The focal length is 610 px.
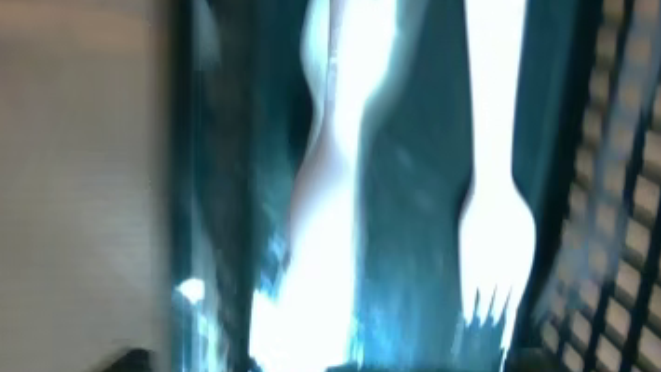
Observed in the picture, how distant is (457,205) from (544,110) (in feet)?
0.141

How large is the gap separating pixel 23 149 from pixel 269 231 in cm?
8.5

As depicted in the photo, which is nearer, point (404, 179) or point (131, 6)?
point (131, 6)

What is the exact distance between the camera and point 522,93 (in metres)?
0.198

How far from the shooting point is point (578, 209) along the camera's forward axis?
19.9 cm

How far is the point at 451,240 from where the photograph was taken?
0.215m

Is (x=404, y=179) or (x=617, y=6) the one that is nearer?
(x=617, y=6)

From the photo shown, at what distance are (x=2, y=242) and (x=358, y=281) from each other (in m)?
0.124

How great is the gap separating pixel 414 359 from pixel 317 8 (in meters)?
0.134

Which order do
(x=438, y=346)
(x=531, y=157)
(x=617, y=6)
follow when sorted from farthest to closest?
(x=438, y=346) > (x=531, y=157) > (x=617, y=6)

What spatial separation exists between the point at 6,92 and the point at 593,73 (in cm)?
18.6

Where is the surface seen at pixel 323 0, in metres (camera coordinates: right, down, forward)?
(-0.002, -0.057, 0.184)

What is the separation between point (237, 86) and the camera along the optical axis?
192 millimetres

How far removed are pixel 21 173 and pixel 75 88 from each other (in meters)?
0.035

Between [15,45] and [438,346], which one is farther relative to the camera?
[438,346]

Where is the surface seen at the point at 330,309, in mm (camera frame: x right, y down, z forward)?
(0, 44, 220)

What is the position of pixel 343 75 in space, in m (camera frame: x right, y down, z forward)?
(0.004, -0.035, 0.192)

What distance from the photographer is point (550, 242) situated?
21.1cm

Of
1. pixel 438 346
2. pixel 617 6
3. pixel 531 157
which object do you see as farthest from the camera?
pixel 438 346

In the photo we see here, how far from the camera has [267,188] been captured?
20.4 cm

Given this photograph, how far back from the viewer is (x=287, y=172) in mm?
202

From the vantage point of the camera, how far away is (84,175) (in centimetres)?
20.0

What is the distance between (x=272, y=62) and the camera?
0.191m
